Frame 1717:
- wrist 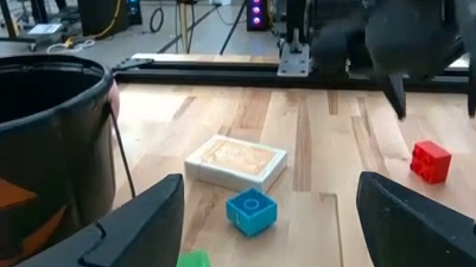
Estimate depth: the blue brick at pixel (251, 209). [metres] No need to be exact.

0.33

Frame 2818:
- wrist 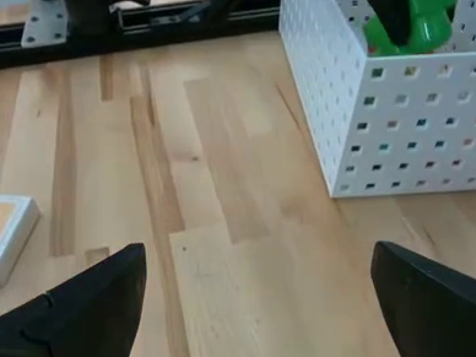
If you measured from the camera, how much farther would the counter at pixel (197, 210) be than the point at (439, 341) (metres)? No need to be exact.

0.23

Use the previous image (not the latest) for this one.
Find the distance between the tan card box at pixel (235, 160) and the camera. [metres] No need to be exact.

0.41

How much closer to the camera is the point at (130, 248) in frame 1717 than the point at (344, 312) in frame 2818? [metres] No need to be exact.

0.19

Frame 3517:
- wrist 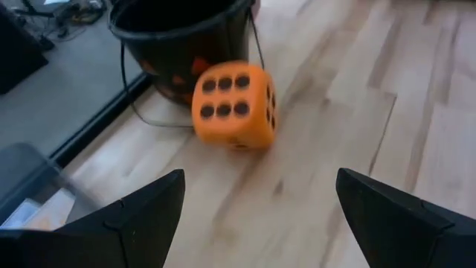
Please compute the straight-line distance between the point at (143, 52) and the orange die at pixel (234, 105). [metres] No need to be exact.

0.12

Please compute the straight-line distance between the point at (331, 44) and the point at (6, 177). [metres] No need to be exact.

0.49

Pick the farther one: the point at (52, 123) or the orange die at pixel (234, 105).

point at (52, 123)

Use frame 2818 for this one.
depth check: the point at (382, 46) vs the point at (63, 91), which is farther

point at (63, 91)

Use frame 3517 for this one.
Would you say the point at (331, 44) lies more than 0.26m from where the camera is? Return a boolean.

true

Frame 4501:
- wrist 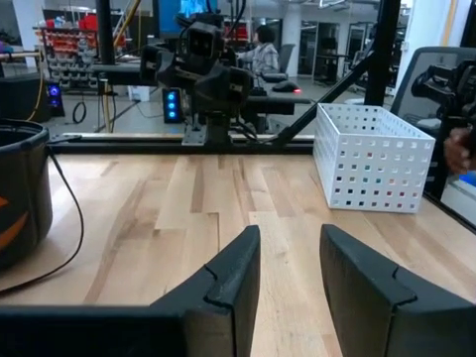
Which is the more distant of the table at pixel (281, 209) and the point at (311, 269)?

table at pixel (281, 209)

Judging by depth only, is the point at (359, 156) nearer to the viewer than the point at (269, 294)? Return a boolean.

false

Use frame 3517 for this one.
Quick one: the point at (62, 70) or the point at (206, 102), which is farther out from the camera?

point at (62, 70)

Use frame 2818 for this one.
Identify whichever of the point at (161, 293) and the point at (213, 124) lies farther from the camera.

point at (213, 124)

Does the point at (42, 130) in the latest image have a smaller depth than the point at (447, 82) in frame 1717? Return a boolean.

true

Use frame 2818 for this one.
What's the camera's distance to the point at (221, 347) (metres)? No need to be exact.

0.24

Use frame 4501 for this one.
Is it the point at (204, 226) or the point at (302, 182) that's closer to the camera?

point at (204, 226)

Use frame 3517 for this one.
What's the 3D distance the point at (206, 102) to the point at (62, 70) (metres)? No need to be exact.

2.64

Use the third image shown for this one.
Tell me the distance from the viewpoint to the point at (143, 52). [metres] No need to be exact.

0.27

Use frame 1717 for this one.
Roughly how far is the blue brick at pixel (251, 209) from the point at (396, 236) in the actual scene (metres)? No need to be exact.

0.25

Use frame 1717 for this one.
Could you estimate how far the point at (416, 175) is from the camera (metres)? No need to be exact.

0.40

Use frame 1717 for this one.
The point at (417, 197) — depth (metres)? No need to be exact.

0.09

